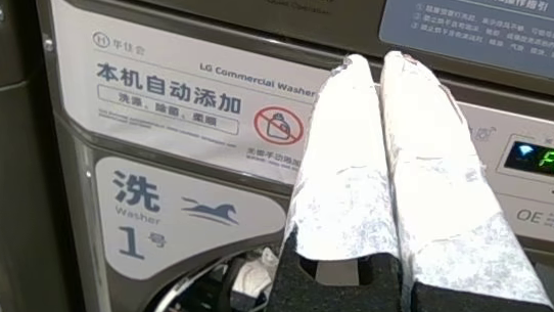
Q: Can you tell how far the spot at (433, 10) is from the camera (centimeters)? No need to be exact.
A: 35
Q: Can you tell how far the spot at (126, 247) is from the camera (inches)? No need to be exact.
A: 23
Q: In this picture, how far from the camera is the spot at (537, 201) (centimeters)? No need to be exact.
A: 44
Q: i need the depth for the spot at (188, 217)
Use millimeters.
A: 526
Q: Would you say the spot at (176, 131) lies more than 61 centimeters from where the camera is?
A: nope
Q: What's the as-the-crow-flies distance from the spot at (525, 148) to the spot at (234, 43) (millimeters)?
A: 192
